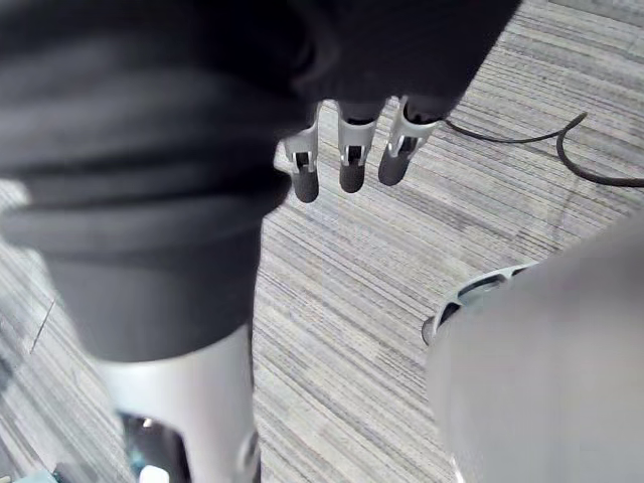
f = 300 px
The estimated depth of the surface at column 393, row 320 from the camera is 627 millimetres.
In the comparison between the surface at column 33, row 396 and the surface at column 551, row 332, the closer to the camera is the surface at column 551, row 332.
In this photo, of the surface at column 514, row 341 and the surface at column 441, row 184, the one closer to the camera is the surface at column 514, row 341.
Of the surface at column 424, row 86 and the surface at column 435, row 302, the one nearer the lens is the surface at column 424, row 86.
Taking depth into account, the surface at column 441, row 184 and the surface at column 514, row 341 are 539 millimetres apart.
